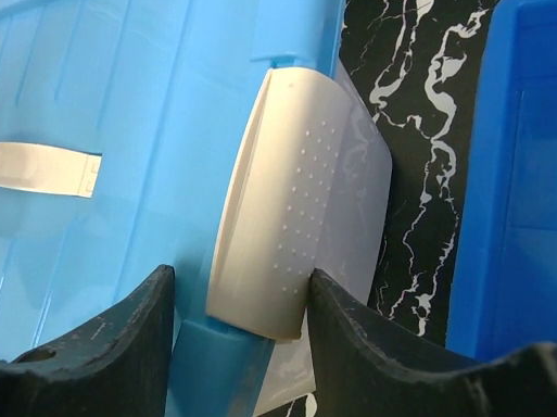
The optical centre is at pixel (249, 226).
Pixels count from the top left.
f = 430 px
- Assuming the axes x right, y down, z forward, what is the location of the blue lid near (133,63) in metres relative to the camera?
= (-0.053, -0.073, 0.191)
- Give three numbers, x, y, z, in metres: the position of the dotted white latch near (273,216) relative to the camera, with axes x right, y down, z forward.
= (0.007, -0.003, 0.127)
